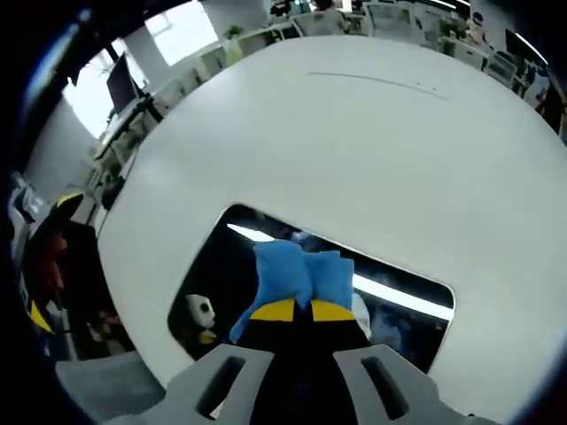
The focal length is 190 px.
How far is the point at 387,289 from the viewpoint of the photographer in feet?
0.380

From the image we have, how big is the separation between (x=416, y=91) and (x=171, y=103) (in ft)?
15.637

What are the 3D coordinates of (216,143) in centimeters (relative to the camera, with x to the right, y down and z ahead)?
(-11.9, -11.2, 25.6)

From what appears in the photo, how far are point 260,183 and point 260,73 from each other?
1.332 feet

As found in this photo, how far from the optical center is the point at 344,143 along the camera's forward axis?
19.4 centimetres

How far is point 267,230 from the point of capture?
0.529 feet

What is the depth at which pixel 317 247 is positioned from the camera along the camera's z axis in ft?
0.473

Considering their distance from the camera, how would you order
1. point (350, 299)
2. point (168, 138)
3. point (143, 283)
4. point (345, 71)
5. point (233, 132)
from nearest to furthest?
point (350, 299) < point (143, 283) < point (233, 132) < point (345, 71) < point (168, 138)

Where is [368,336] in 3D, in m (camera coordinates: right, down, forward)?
(0.052, 0.084, 0.103)

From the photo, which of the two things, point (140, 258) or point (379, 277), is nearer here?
point (379, 277)

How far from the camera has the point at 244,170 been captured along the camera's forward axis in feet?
0.686

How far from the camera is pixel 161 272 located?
17.3 cm

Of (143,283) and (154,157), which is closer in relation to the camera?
(143,283)

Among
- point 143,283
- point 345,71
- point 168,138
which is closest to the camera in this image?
point 143,283

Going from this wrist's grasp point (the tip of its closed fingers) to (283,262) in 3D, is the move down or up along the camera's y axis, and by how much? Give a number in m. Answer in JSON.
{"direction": "up", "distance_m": 0.026}

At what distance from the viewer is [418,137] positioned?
0.176 meters

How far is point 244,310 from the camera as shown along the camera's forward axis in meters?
0.133

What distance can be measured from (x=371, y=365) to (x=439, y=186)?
17.3 cm

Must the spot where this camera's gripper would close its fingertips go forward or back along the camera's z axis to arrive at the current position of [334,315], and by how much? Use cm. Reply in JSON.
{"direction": "back", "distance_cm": 4.2}

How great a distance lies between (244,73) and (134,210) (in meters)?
0.482

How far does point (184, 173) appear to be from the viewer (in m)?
0.243

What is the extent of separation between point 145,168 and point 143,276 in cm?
26.1

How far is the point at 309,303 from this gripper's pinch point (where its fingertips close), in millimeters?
25

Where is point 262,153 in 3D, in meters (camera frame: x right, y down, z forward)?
(-0.037, -0.076, 0.216)

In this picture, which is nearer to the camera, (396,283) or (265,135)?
(396,283)

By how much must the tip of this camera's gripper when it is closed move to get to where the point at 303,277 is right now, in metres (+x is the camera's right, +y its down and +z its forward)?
(-0.005, -0.017, -0.016)

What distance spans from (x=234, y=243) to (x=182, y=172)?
0.562 ft
